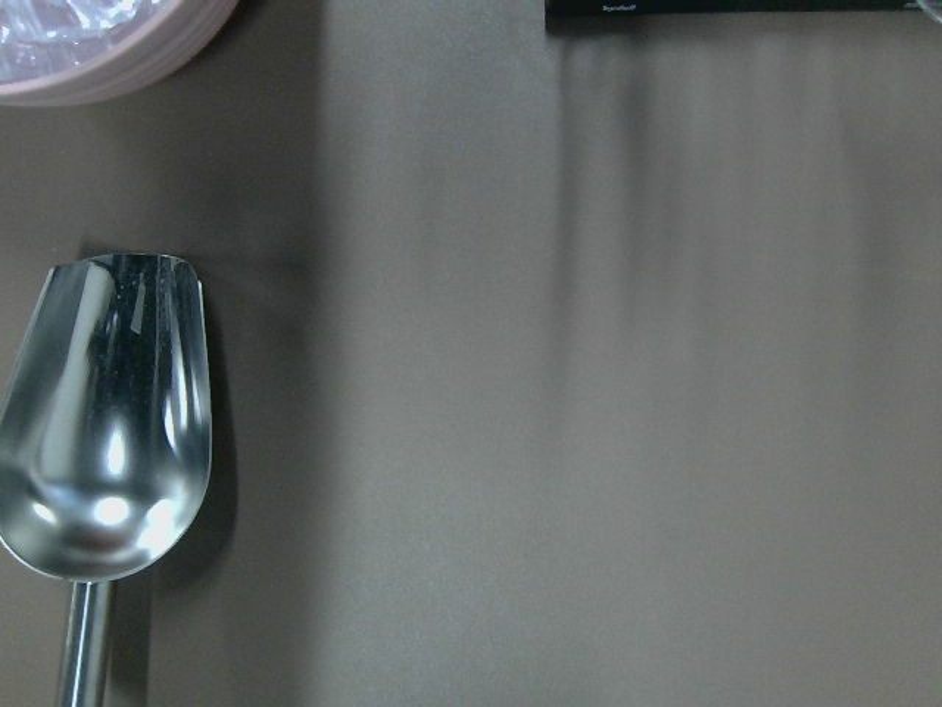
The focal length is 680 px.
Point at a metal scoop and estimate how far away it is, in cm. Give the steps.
Pixel: (112, 414)
Endpoints: (105, 255), (105, 656)
Size in pixels = 656 - 255 = 401 px
Actual size ~ 17.9 cm
Distance from the camera = focal length * actual size / size in pixels = 680 * 17.9 / 401 = 30.4 cm
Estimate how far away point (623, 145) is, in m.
0.332
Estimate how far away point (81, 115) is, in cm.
32.6
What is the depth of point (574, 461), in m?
0.338
